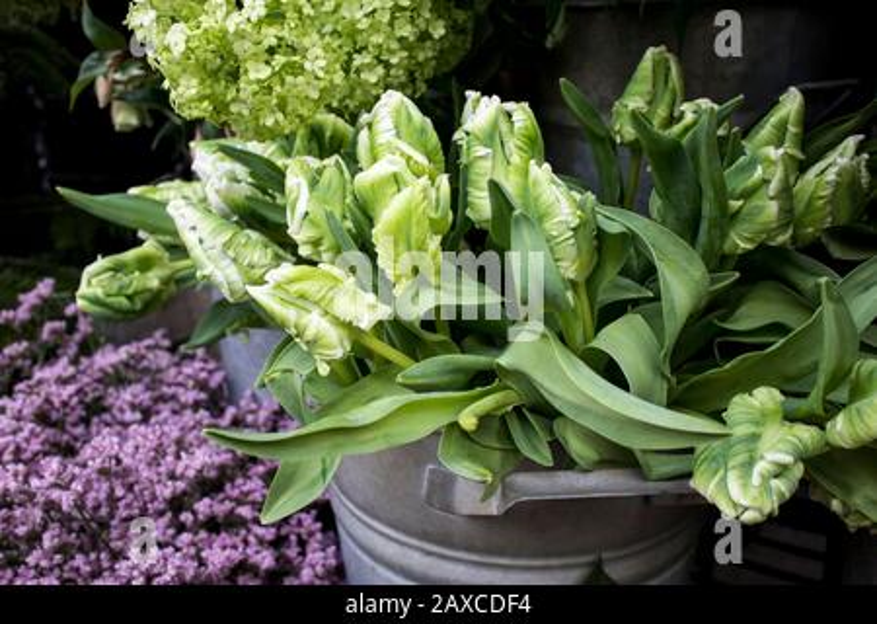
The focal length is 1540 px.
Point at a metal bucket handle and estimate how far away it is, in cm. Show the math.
Position in the image: (546, 490)
Edges: (423, 492), (690, 486)
Size in pixels = sqrt((690 - 423)^2 + (492 - 486)^2) = 267 px
Physical size ≈ 18.6 cm
Distance from the camera = focal length * physical size / size in pixels = 1540 * 18.6 / 267 = 107.3 cm
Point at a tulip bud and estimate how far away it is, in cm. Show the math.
Position in the image: (318, 309)
Edges: (248, 287), (369, 328)
Size in pixels = sqrt((369 - 248)^2 + (328 - 287)^2) = 128 px
Physical size ≈ 8.5 cm
Distance from the camera = focal length * physical size / size in pixels = 1540 * 8.5 / 128 = 102.3 cm
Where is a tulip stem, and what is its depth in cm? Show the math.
Position in the image: (384, 350)
Edges: (357, 336), (412, 365)
Size in pixels = sqrt((412 - 357)^2 + (365 - 336)^2) = 62 px
Physical size ≈ 4.3 cm
Distance from the camera = focal length * physical size / size in pixels = 1540 * 4.3 / 62 = 106.8 cm
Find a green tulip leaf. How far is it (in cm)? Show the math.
Position in the image: (601, 398)
Edges: (505, 351), (704, 441)
Size in pixels = sqrt((704 - 505)^2 + (441 - 351)^2) = 218 px
Physical size ≈ 14.4 cm
Distance from the camera = focal length * physical size / size in pixels = 1540 * 14.4 / 218 = 101.7 cm
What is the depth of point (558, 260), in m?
1.04
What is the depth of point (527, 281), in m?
1.04
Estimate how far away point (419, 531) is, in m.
1.20
